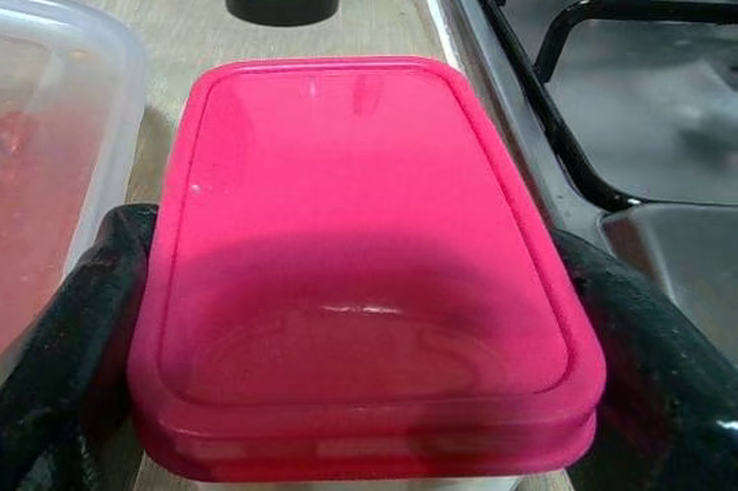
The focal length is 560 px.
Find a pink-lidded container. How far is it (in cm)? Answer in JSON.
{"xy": [364, 347], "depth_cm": 6.7}
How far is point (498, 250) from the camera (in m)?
0.08
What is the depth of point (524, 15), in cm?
30.0
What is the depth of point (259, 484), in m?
0.07
